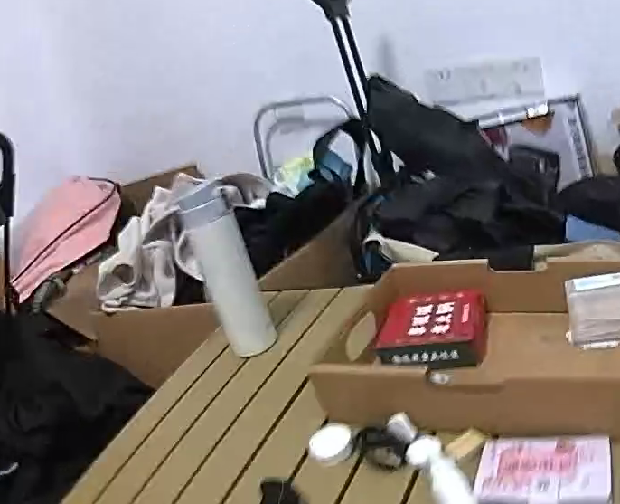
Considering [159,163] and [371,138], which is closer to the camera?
[371,138]

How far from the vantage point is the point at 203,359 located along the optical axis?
75.3 cm

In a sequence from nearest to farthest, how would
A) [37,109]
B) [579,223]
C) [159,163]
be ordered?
1. [579,223]
2. [159,163]
3. [37,109]

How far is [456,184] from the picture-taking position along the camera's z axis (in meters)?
0.879

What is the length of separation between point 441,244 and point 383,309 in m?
0.255

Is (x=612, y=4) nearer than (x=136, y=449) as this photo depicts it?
No

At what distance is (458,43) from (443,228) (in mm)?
492

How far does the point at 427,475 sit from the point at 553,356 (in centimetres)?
18.8

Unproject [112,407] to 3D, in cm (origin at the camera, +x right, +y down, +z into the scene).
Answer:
(-36.0, 25.1, 91.8)

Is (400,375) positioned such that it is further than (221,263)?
No

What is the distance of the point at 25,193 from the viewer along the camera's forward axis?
1891 millimetres

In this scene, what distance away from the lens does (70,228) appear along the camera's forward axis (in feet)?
4.808

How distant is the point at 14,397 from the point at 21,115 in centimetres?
134.6

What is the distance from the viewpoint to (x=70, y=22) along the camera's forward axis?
1.598 meters

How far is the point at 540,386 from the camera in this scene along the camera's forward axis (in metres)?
0.390

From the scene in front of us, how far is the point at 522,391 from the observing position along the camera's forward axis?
1.307ft

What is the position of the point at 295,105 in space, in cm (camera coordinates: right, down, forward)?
(-5.0, -36.1, 135.1)

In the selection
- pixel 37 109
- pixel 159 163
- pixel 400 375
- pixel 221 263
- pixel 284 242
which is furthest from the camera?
pixel 37 109

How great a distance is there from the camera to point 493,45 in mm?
1074

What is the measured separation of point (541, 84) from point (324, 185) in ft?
1.627

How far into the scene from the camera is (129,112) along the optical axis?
1.625m

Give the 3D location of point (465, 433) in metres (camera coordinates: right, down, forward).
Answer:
(0.129, 0.153, 0.437)

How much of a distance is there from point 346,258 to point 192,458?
0.623m
